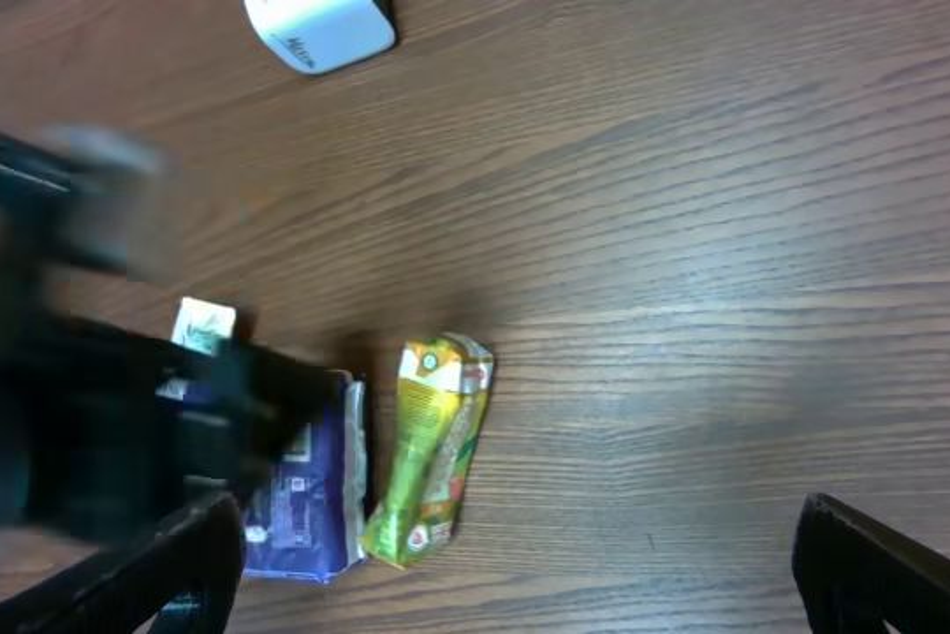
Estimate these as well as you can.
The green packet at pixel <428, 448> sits 25.2 cm from the gripper's fingertips.
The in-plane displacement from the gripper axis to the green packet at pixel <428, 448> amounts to 5.3 cm left and 14.1 cm down.
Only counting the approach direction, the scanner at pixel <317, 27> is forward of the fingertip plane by 36.9 cm.
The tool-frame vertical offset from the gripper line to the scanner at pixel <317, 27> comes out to 9.0 cm up.
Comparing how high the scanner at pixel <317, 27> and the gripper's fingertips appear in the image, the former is higher.
